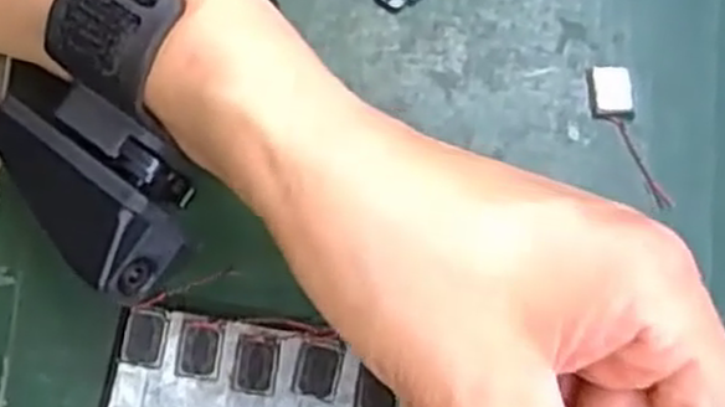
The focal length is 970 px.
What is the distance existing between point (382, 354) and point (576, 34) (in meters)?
0.164

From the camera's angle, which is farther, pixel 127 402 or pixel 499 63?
pixel 499 63

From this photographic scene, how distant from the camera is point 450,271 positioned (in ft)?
0.673

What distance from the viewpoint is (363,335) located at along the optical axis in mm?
209

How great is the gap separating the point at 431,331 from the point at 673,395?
5.4 centimetres

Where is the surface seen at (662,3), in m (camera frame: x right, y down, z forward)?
(0.103, -0.069, 0.332)

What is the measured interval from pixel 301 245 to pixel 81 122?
0.278 feet

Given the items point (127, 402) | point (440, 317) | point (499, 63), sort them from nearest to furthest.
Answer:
point (440, 317)
point (127, 402)
point (499, 63)

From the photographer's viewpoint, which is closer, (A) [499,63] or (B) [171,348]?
(B) [171,348]

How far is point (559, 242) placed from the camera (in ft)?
0.677

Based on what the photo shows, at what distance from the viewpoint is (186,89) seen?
230 mm

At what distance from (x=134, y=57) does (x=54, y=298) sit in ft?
0.325

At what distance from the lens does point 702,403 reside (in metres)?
0.211

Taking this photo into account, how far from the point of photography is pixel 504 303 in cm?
20.5

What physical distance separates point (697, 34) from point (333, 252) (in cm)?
18.5

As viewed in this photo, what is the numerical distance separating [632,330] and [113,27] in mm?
140

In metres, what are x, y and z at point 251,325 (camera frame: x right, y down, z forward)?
(-0.034, 0.037, 0.293)

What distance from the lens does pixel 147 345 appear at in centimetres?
28.9

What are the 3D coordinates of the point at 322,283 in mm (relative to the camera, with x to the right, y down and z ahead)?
(-9, 17, 212)

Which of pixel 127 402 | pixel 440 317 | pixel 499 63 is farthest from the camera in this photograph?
pixel 499 63

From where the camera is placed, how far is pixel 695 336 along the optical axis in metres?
0.206

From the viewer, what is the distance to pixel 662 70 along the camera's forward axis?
32.7 centimetres
